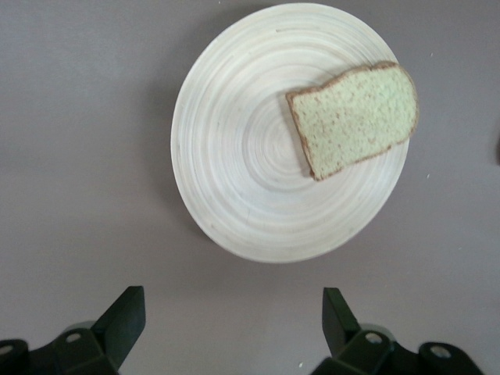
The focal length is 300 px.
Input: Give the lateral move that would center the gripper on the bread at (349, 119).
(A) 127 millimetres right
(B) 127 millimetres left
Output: (A) 127 millimetres right
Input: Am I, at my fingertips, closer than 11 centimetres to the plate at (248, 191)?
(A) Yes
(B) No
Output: (B) No
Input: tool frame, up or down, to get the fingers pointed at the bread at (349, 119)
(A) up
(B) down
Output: (A) up
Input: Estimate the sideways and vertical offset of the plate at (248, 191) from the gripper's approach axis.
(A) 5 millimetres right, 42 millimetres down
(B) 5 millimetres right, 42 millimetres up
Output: (B) 5 millimetres right, 42 millimetres up
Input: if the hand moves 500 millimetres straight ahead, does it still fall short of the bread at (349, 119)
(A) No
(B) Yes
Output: (A) No
